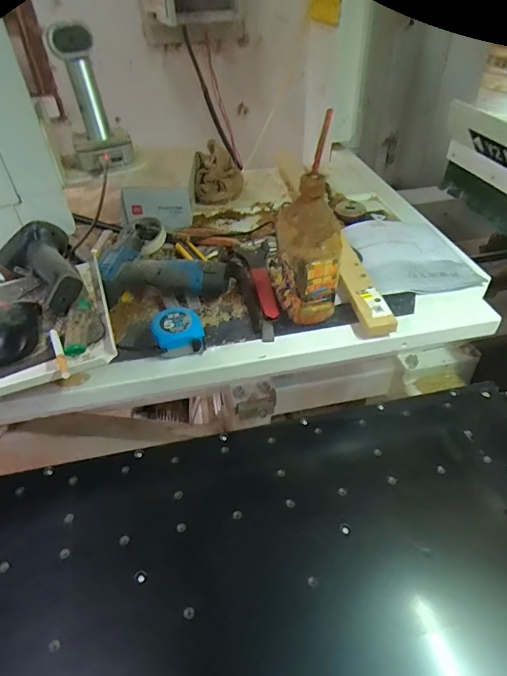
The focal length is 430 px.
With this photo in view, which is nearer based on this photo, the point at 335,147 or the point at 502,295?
the point at 502,295

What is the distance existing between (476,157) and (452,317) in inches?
18.23

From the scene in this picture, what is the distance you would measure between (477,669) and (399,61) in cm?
135.7

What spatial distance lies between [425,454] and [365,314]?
21.6 cm

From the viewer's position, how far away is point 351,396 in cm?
114.6

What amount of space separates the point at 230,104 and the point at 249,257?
157.5 cm

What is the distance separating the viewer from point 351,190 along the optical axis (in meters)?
0.971

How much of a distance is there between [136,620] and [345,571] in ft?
0.786

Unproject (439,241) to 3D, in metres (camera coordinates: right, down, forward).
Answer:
(0.325, -0.168, 0.756)

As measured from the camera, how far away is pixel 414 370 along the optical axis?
1025 millimetres

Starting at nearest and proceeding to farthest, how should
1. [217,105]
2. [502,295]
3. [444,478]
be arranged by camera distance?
[444,478]
[502,295]
[217,105]

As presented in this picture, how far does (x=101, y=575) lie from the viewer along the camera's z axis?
1.667ft

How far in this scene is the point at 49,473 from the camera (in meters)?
0.610

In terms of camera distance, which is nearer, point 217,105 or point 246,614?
point 246,614

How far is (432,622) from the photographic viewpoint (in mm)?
462

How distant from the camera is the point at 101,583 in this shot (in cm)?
50.2

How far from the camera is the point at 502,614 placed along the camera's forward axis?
0.463 m

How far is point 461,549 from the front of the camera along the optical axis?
51.6 cm

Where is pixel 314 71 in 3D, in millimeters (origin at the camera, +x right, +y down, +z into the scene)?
(159, -691, 1120)

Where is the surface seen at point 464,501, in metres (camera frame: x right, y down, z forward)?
(0.273, 0.211, 0.558)

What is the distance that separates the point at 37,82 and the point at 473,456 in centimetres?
180.6

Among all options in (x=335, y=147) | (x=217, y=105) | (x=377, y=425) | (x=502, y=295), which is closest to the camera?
(x=377, y=425)

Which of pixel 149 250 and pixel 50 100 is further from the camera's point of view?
pixel 50 100
